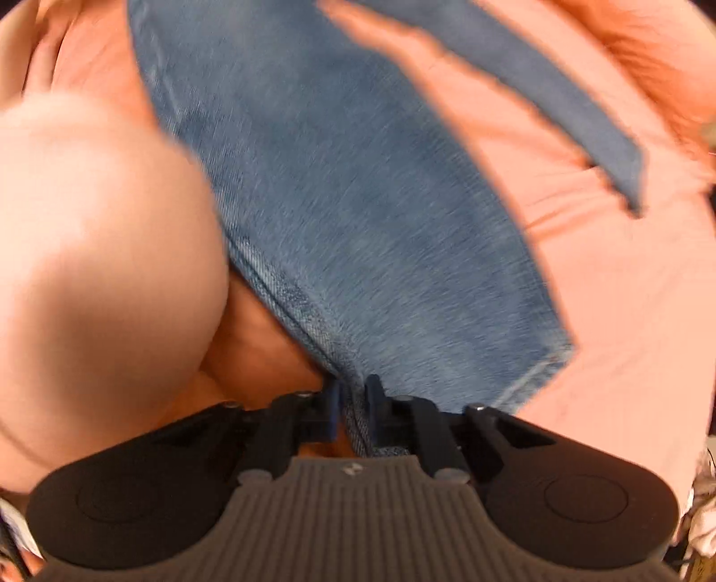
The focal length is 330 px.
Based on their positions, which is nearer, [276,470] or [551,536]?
[551,536]

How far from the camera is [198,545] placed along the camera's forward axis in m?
0.036

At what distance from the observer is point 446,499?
4.9 centimetres

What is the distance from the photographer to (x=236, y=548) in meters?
0.037

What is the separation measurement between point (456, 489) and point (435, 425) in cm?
2.6

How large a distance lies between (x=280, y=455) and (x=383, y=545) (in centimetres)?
3.0

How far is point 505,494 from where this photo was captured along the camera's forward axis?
1.96 inches

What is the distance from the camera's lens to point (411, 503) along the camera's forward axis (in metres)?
0.049

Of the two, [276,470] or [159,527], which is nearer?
[159,527]

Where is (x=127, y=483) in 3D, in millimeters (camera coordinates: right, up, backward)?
(-45, -35, -46)

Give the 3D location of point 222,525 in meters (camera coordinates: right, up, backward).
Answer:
(-0.022, -0.036, -0.042)

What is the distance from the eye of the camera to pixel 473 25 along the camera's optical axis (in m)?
0.267

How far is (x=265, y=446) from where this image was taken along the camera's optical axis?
0.067m

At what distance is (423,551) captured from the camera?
0.038m

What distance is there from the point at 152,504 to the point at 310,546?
0.030 m
